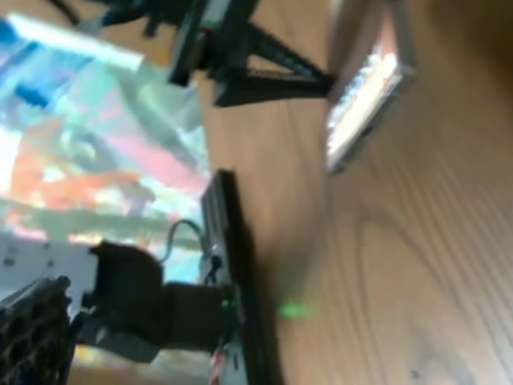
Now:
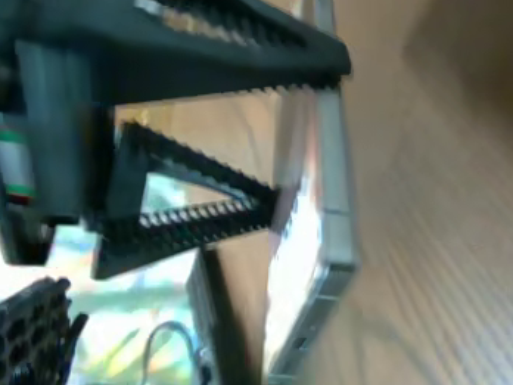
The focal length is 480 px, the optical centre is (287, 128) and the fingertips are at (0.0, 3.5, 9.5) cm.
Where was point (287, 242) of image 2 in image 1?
[356, 87]
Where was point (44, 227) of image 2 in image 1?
[195, 63]
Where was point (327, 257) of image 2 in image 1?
[402, 70]
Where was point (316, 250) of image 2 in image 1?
[392, 69]
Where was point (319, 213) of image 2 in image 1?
[395, 54]
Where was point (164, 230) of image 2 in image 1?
[265, 80]
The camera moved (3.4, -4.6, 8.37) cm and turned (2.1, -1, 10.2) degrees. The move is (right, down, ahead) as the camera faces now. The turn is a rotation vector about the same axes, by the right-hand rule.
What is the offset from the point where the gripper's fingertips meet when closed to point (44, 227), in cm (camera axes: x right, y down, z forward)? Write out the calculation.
Match in image 1: (195, 63)
Lens distortion: small
With the camera's turn undone = (195, 63) rotated by (-2.1, 1, -10.2) degrees = (196, 97)
Disparity in x = 196 - 44 = 152 px
Pixels from centre = 196 - 287 = -91 px
Depth = (focal length * move right - pixels from centre * move ahead) / disparity = (480 * 3.4 - (-91) * 8.37) / 152 = (1632 - (-761.67)) / 152 = 2393.67 / 152 = 15.7 cm
Right of the camera = (x - centre x) * depth / focal length = (44 - 287) * 15.7 / 480 = -7.9 cm
Down from the camera = (y - centre y) * depth / focal length = (227 - 128) * 15.7 / 480 = 3.2 cm
Offset = (right, down, depth) - fingertips = (-7.9, 3.2, 15.7) - (0.0, 3.5, 9.5) = (-7.9, -0.3, 6.2) cm
If I closed now, would that point be between the fingertips? no
